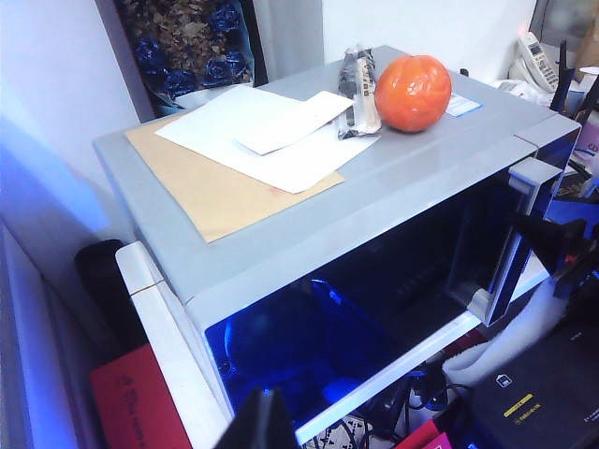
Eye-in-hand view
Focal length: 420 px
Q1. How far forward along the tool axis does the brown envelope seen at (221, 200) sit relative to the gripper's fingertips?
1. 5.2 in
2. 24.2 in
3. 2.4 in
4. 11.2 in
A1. 4. 11.2 in

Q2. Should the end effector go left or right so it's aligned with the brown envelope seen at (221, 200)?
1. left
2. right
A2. 1. left

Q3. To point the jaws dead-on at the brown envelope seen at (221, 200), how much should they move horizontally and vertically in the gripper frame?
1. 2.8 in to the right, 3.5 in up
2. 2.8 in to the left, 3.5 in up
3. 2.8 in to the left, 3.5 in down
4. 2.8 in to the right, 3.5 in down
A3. 3. 2.8 in to the left, 3.5 in down

